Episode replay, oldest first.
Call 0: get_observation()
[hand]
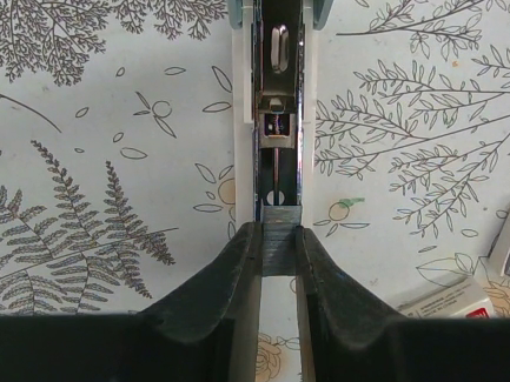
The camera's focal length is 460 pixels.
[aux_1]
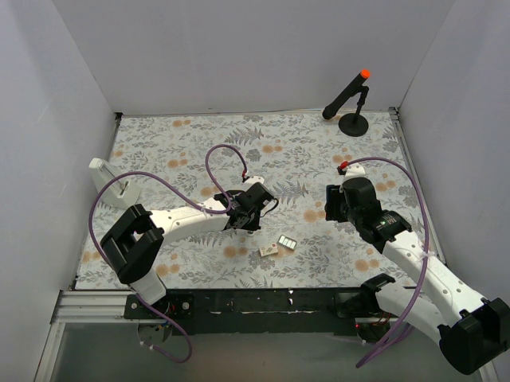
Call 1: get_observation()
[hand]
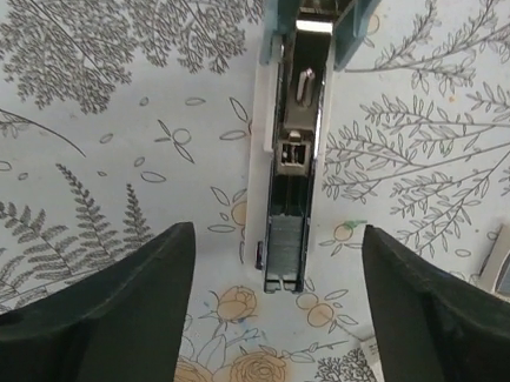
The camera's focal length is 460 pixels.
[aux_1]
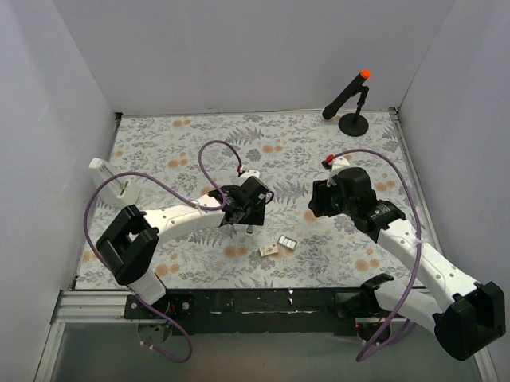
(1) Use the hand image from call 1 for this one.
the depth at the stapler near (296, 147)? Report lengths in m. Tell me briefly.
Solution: Approximately 0.160m.
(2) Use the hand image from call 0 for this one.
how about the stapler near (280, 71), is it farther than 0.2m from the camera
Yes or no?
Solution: No
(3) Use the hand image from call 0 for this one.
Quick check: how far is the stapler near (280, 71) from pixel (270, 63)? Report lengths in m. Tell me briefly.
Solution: Roughly 0.004m in a straight line.
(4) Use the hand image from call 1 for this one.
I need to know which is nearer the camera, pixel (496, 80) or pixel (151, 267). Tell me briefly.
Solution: Pixel (151, 267) is closest.
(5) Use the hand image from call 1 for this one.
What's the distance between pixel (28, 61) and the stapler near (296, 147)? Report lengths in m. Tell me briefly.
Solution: Close to 0.106m.
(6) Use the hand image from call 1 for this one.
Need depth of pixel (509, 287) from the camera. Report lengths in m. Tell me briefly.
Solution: I'd say 0.198m.
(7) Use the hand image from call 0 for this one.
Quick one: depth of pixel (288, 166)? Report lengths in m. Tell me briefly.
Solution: Around 0.151m.
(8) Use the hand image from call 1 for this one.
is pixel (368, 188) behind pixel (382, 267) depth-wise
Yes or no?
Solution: Yes
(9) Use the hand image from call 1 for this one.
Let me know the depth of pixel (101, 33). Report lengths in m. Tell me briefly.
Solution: Pixel (101, 33) sits about 0.173m away.
